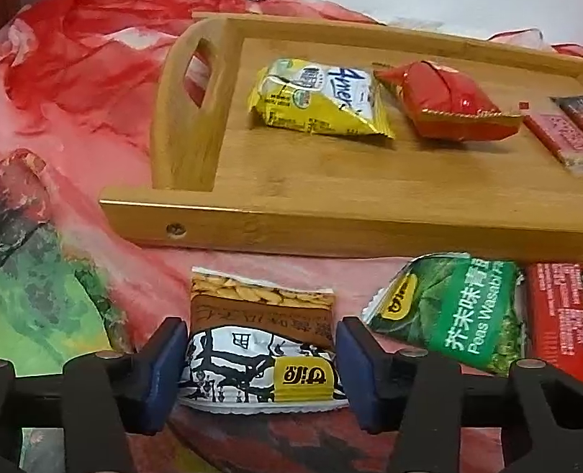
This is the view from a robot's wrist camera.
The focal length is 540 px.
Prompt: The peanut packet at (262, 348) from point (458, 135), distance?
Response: 19.2 centimetres

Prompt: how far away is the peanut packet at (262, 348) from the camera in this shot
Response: 14.6 centimetres

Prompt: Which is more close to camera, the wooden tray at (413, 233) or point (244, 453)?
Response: Point (244, 453)

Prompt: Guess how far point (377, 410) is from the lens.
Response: 10.2 centimetres

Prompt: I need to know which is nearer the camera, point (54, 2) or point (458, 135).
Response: Point (458, 135)

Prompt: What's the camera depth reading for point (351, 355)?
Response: 12.6 centimetres

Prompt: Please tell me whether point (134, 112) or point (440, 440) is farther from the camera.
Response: Point (134, 112)

